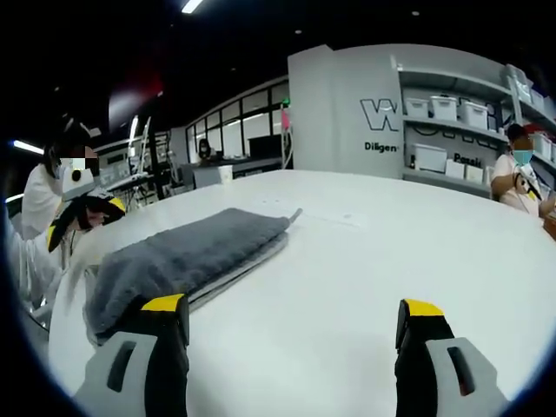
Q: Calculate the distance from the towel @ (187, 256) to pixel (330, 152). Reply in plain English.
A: Roughly 260.1 cm.
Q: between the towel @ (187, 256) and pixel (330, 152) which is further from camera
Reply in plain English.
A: Pixel (330, 152).
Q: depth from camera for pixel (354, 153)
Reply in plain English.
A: That's 239.2 cm.
